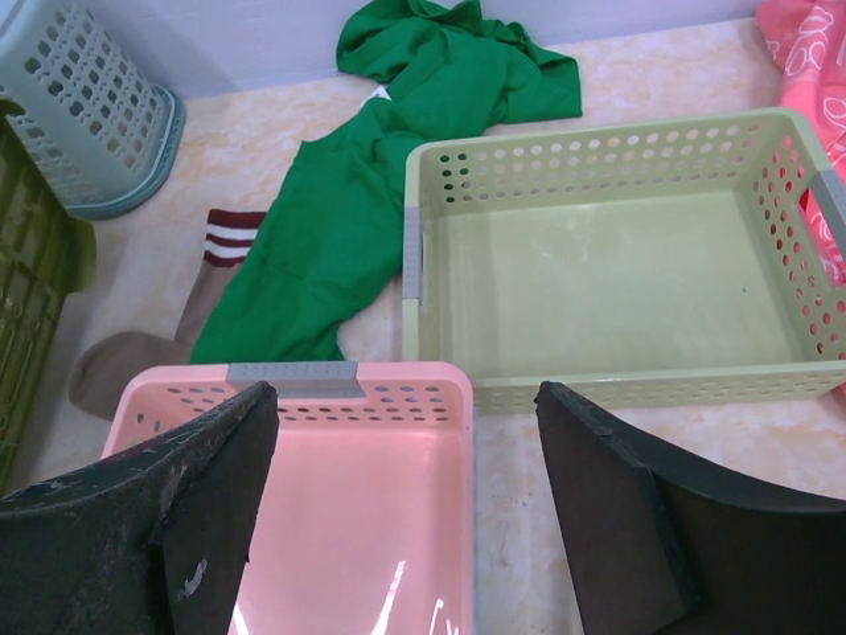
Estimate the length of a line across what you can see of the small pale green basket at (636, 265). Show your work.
Real span ≈ 29.1 cm
Opposite edges: (403, 272), (815, 252)
Span in pixels = √((815 − 403)² + (272 − 252)²) = 412 px
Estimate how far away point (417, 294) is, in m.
0.345
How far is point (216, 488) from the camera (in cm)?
10.1
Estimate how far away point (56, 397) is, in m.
0.454
